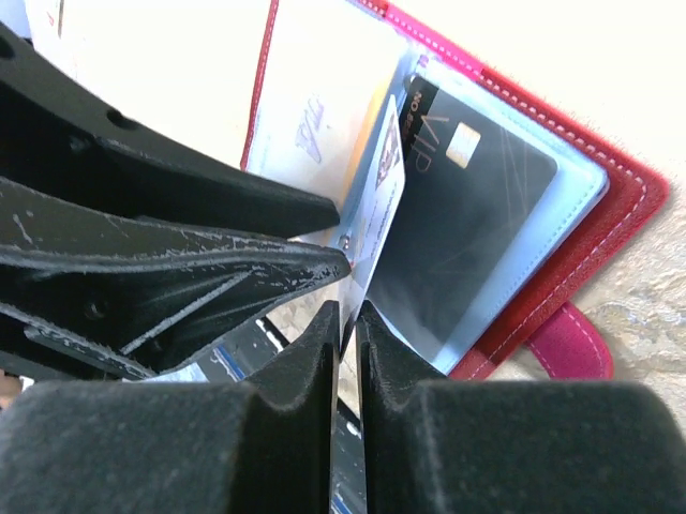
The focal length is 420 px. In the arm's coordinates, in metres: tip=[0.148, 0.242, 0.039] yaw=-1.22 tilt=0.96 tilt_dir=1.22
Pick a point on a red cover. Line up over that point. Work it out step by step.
Red cover: pixel (637, 193)
Going straight down, the gripper lands at: (347, 306)
Error right in the picture: about 0.074 m
Error up in the picture: about 0.046 m
Picture right, in the arm's axes = (cos(yaw), sin(yaw)) = (cos(-1.22), sin(-1.22)) = (0.344, -0.939)
Picture up, in the arm's axes = (-sin(yaw), cos(yaw)) = (0.939, 0.344)
Move = error right * picture right + error up * picture up = 0.074 * (0.344, -0.939) + 0.046 * (0.939, 0.344) = (0.069, -0.054) m
New position = tip + move = (0.148, 0.242) + (0.069, -0.054) = (0.217, 0.188) m
Length of the move = sqrt(0.069^2 + (-0.054)^2) = 0.088 m
Lined up before the move (within 0.02 m)? 0.088 >= 0.02, so no
